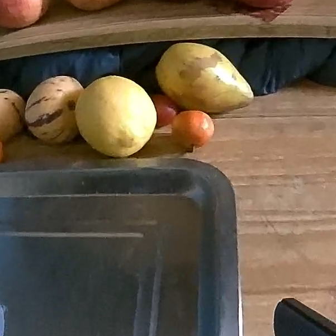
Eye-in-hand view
Question: Report the depth value at the yellow pear-like fruit @ (204, 79).
A: 11.1 inches B: 16.7 inches
Answer: A

Question: Can I get the width of the yellow pear-like fruit @ (204, 79)?
A: 5.5 inches B: 2.5 inches
Answer: B

Question: Find the depth of the metal tray @ (44, 264).
A: 10.1 inches B: 5.1 inches C: 19.9 inches
Answer: A

